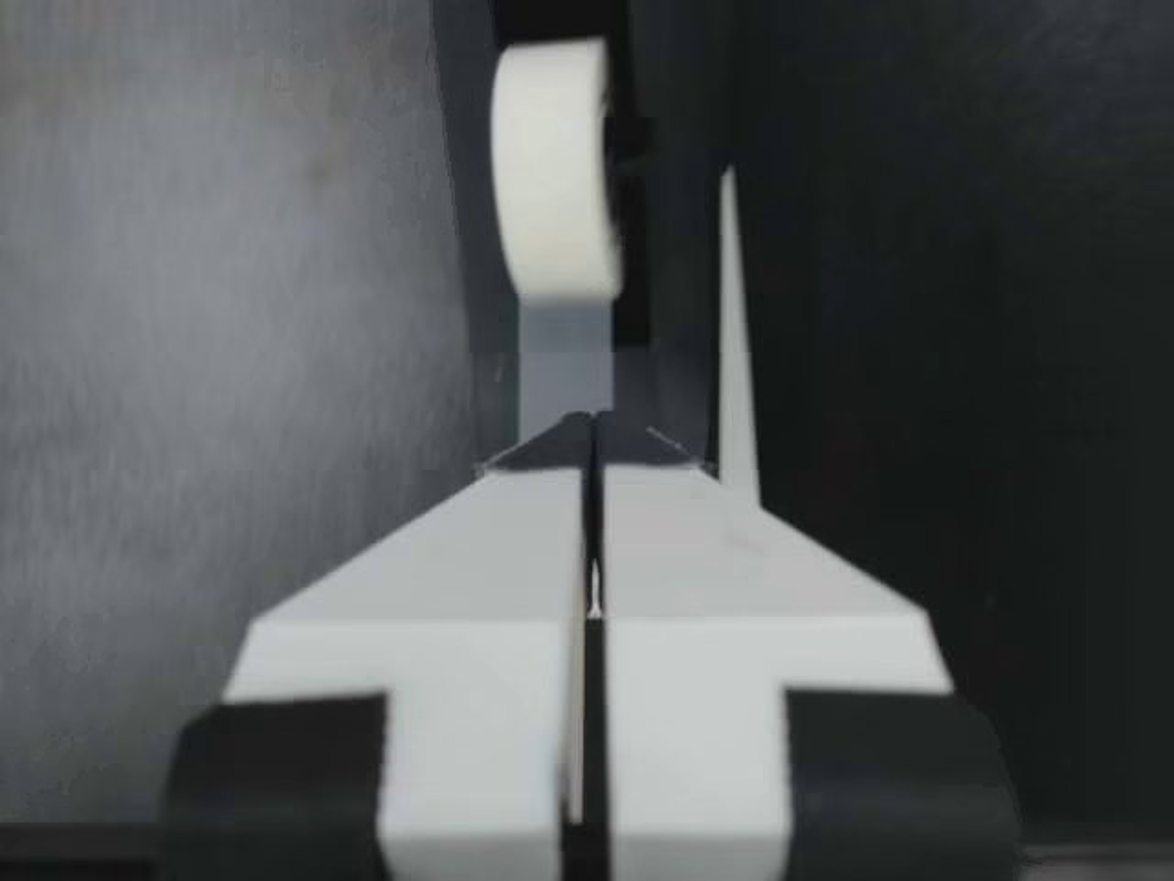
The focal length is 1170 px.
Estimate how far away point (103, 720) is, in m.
0.310
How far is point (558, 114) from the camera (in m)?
0.215
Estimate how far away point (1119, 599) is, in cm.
26.8
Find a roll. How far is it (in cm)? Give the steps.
Location: (560, 239)
Edge pixels: (495, 177), (606, 170)
Apparent size = √((606 - 495)² + (177 - 170)²) = 111 px
True size ≈ 2.1 cm
Depth = focal length × true size / apparent size = 1170 × 2.1 / 111 = 22.1 cm
